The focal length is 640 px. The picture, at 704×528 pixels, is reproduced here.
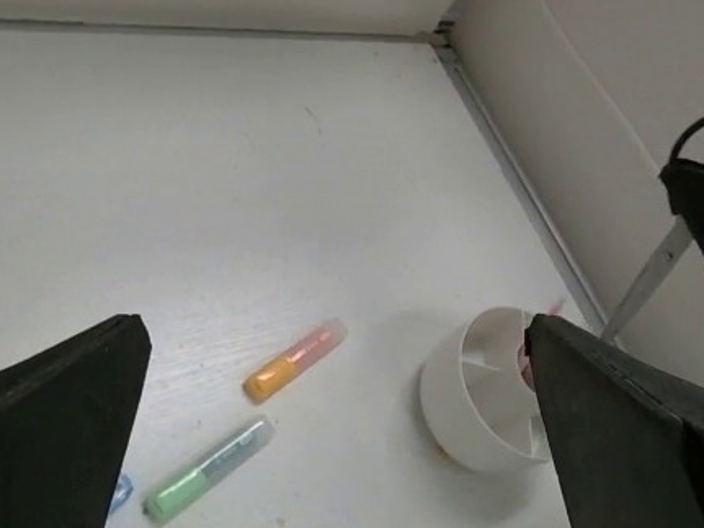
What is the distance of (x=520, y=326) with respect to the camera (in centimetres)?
61.5

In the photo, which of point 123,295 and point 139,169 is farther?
point 139,169

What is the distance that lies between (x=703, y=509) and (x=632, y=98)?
2.630 ft

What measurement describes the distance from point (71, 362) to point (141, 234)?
1.661 feet

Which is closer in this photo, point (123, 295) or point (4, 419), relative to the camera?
point (4, 419)

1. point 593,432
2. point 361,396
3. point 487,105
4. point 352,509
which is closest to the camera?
point 593,432

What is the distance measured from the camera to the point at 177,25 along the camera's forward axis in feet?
2.462

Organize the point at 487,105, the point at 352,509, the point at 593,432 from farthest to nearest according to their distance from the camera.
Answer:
1. the point at 487,105
2. the point at 352,509
3. the point at 593,432

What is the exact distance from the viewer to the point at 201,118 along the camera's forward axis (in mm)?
695

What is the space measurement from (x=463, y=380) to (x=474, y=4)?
642 mm

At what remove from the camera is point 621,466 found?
9.9 cm

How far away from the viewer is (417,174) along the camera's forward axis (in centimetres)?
80.1

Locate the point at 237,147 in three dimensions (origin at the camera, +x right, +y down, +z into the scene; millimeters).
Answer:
(-124, -126, 696)

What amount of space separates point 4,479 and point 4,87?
620mm

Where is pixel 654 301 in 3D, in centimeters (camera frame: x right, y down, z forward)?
(38.4, 4.8, 80.1)

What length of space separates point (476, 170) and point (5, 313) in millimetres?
586

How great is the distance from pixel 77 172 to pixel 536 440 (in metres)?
0.489

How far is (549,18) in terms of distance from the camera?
85.3 cm

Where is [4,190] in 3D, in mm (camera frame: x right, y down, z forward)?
(-304, -64, 558)

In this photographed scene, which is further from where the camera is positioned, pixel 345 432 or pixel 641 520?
pixel 345 432

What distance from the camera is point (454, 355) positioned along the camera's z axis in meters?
0.569

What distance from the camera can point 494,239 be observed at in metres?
0.806

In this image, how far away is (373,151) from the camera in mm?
787
